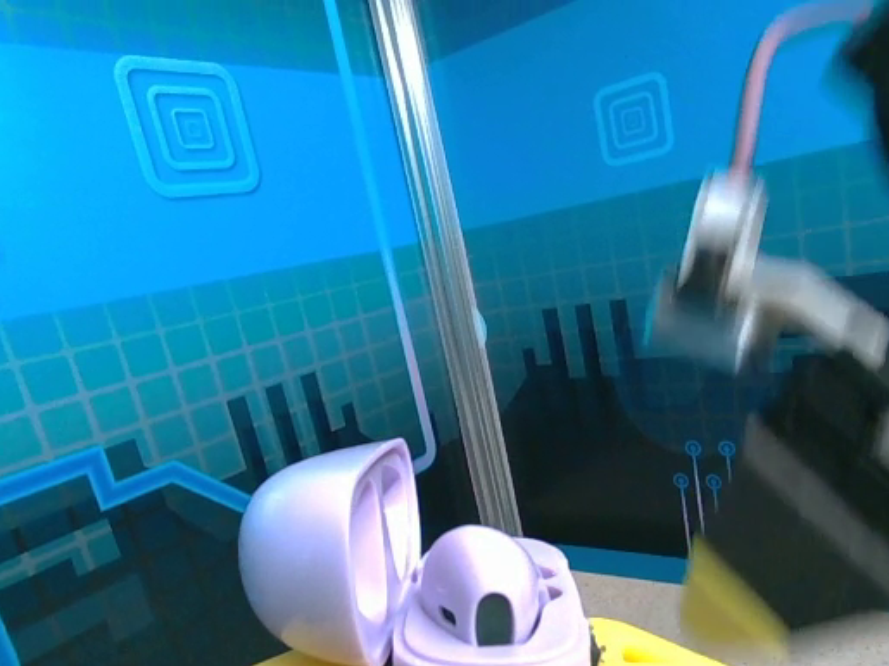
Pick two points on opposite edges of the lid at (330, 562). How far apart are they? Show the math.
True size ≈ 2.5 cm
Opposite edges: (322, 454), (339, 663)
Size in pixels = √((339 − 322)² + (663 − 454)²) = 210 px
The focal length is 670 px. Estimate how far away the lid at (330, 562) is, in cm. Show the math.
Distance from the camera = focal length × true size ÷ size in pixels = 670 × 2.5 ÷ 210 = 8.0 cm
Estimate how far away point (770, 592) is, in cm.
17.8
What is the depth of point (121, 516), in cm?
53.6
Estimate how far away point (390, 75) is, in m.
0.761
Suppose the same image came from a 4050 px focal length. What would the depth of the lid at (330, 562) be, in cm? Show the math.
Distance from the camera = focal length × true size ÷ size in pixels = 4050 × 2.5 ÷ 210 = 48.2 cm
